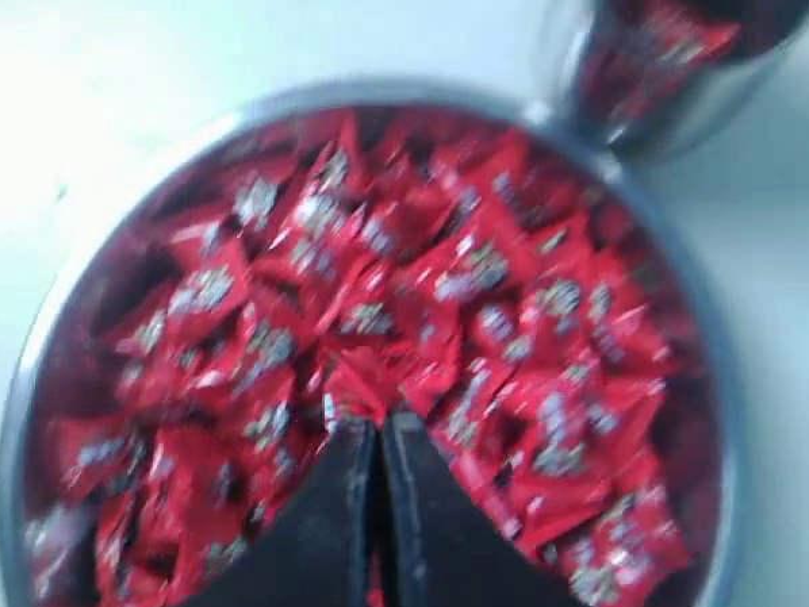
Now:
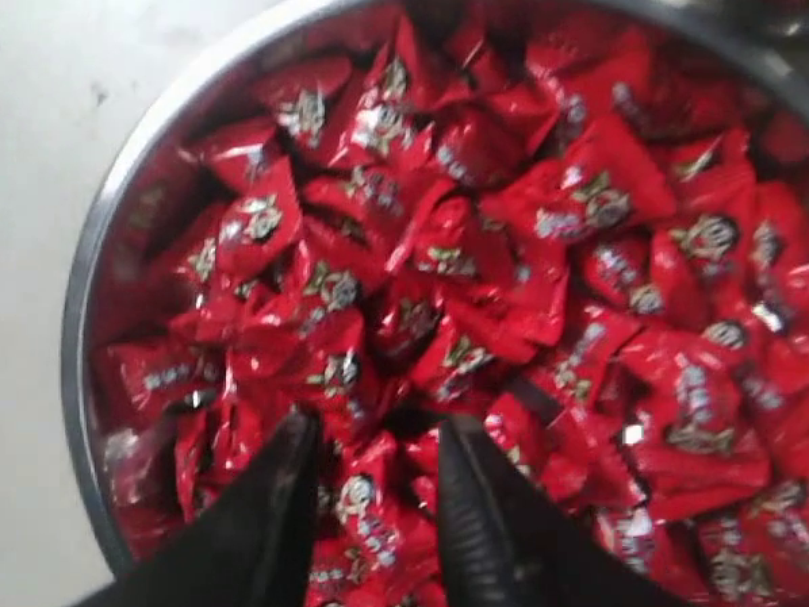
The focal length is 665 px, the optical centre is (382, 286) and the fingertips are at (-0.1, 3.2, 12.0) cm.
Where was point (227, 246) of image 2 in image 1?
[177, 314]
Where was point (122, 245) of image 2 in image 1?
[77, 315]
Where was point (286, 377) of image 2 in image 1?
[221, 435]
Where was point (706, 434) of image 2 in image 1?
[562, 452]
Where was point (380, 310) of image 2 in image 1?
[307, 372]
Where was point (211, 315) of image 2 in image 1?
[155, 381]
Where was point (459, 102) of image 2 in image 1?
[384, 188]
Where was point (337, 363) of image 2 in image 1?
[269, 415]
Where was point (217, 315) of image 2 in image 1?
[160, 381]
